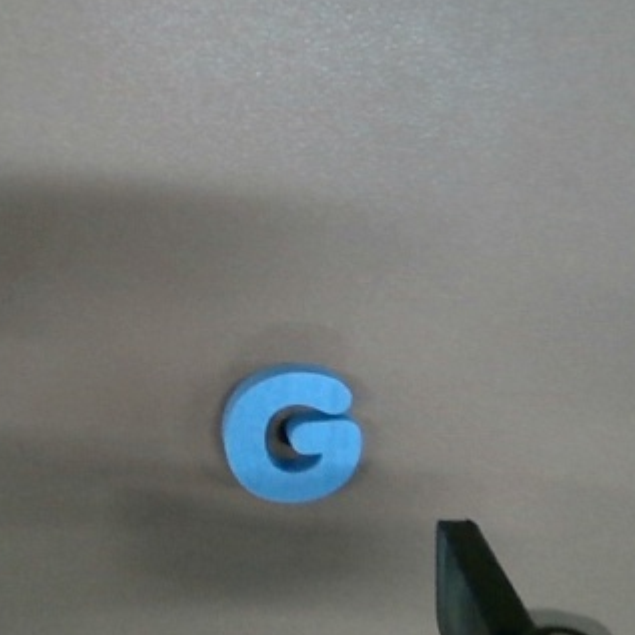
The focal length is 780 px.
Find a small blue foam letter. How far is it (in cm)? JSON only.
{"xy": [303, 395], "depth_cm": 17.4}
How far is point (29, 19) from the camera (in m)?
0.16
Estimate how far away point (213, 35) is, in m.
0.17
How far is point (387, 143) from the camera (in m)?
0.17
